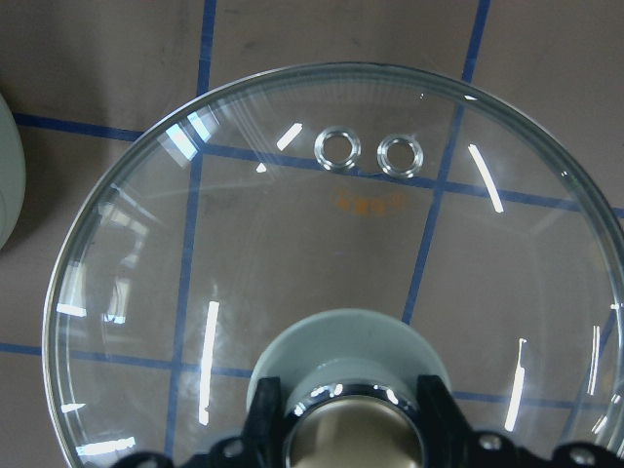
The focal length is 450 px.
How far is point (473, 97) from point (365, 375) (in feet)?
0.44

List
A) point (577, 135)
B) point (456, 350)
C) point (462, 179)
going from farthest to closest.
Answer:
point (456, 350), point (577, 135), point (462, 179)

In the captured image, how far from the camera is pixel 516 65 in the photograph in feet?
1.36

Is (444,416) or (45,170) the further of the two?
(45,170)

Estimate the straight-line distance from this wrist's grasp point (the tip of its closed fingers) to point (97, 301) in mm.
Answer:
123

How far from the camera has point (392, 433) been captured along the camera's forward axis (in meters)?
0.13

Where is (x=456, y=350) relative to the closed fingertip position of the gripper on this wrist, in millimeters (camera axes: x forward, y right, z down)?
(323, 138, 68)

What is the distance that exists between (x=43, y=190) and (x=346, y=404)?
40.4cm

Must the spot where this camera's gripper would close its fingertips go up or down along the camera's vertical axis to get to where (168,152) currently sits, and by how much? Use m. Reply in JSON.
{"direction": "up", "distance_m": 0.093}

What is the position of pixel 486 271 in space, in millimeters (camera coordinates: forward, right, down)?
(450, 168, 40)

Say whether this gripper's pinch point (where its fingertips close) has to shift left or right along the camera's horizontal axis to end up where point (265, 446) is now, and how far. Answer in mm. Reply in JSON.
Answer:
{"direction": "left", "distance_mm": 24}

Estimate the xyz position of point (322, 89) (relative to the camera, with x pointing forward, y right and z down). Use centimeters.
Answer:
(19.5, 0.2, -6.1)

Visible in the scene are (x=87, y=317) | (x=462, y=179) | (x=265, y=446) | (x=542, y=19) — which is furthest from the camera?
(x=542, y=19)

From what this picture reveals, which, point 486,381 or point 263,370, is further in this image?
point 486,381

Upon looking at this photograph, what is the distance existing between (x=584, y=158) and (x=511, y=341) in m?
0.20

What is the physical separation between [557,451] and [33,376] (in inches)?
20.87

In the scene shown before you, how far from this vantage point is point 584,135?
1.437 feet

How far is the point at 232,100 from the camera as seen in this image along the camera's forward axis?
194 mm

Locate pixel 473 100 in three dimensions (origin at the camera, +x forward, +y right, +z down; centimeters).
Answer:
(20.3, 7.0, -5.9)

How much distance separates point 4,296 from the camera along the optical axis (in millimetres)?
450

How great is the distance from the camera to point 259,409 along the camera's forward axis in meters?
0.13

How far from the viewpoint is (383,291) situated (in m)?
0.47

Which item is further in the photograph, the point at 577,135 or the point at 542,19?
the point at 577,135

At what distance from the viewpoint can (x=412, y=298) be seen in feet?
1.57

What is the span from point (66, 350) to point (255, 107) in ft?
0.43

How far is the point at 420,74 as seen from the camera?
201mm

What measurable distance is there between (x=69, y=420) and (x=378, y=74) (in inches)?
7.69
